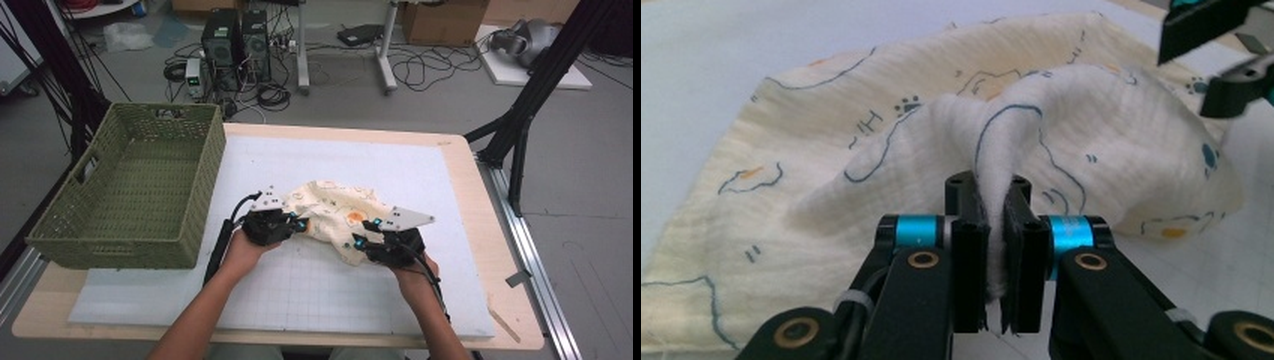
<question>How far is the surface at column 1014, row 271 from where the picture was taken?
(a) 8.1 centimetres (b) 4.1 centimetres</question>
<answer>a</answer>
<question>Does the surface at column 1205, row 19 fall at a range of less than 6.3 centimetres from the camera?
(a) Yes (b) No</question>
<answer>b</answer>
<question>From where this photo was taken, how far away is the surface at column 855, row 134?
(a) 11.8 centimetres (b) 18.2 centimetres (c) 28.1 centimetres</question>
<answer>b</answer>
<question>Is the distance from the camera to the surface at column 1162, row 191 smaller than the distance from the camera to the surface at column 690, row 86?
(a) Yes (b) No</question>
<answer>a</answer>
